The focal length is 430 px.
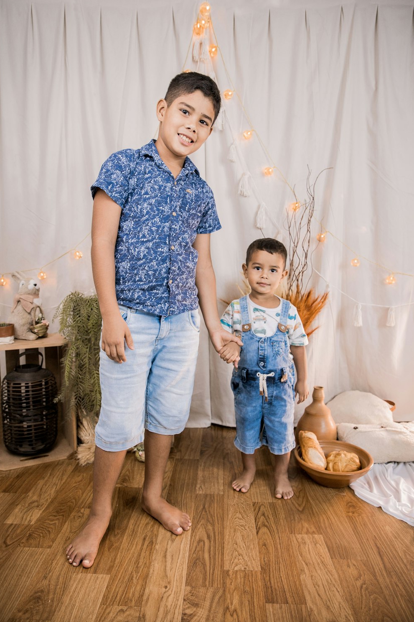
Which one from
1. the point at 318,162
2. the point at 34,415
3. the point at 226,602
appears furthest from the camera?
the point at 318,162

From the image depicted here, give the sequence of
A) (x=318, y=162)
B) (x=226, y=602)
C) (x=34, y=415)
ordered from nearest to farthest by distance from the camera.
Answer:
(x=226, y=602) < (x=34, y=415) < (x=318, y=162)

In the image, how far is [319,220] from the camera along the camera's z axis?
91.5 inches

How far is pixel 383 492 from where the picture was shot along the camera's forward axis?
170cm

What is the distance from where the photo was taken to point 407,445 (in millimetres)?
1894

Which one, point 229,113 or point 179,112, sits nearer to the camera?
point 179,112

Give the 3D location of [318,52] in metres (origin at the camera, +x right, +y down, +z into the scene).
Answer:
(0.57, -1.33, 2.23)

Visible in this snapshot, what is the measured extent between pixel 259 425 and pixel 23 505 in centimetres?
93

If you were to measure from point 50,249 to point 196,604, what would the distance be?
178 centimetres

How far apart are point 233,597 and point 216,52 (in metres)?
2.33

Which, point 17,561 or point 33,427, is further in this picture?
point 33,427

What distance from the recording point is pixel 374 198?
91.3 inches

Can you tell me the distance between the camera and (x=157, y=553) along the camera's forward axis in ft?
4.35

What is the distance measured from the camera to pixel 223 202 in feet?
7.54

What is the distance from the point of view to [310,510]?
1.58 m

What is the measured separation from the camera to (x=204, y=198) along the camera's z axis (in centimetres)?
144

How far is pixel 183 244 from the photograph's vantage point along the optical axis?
4.47ft

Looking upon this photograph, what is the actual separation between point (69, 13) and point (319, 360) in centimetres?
222

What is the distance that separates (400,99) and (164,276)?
1766 millimetres

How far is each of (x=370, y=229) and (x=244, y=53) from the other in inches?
44.3

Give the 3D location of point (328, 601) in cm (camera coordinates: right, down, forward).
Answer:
(32, 77, 115)

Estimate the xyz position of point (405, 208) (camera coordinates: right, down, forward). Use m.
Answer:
(1.05, -0.54, 2.29)

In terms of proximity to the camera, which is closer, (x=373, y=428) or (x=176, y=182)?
(x=176, y=182)
